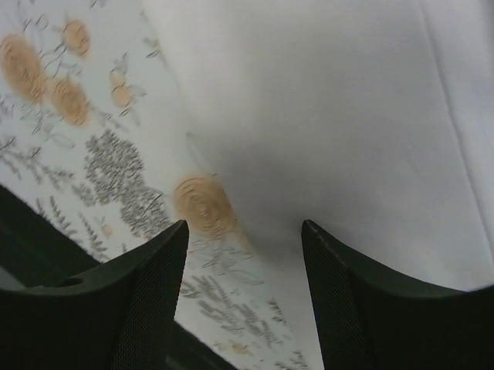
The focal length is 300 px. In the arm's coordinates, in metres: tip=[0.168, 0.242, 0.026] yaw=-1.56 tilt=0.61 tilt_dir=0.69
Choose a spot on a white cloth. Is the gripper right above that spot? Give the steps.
White cloth: at (343, 112)
Spot straight below the gripper: (255, 214)
Error right in the picture: about 0.039 m
Error up in the picture: about 0.057 m
Picture right, in the arm's axes = (cos(yaw), sin(yaw)) = (cos(-1.56), sin(-1.56)) = (0.011, -1.000)
Picture up, in the arm's axes = (-sin(yaw), cos(yaw)) = (1.000, 0.011)
Move = error right * picture right + error up * picture up = 0.039 * (0.011, -1.000) + 0.057 * (1.000, 0.011) = (0.057, -0.038) m
New position = tip + move = (0.168, 0.242) + (0.057, -0.038) = (0.225, 0.204) m
Length of the move = sqrt(0.057^2 + (-0.038)^2) = 0.069 m
Lined up (within 0.02 m)? 0.069 >= 0.02, so no
